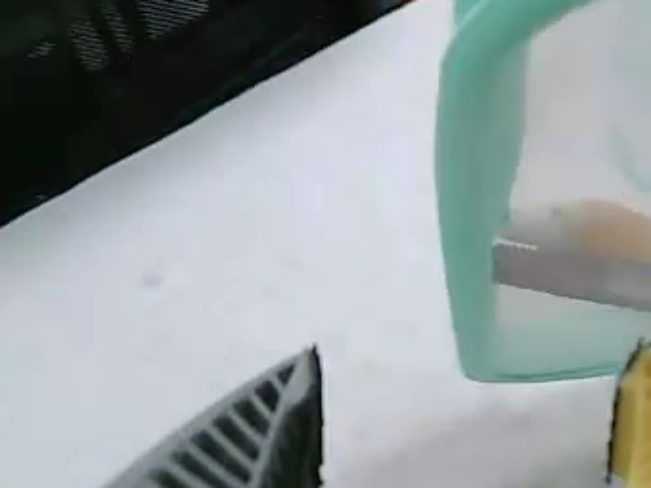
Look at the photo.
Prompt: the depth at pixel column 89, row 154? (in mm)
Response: Maybe 720 millimeters.

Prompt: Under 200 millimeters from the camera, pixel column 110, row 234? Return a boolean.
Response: false

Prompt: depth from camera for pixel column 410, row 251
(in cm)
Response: I'd estimate 38.5 centimeters.

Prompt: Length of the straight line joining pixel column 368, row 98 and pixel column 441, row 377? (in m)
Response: 0.200 meters

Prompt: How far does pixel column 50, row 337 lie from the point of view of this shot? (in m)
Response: I'd estimate 0.426 meters.

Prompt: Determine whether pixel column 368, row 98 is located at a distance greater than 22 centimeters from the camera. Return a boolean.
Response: true

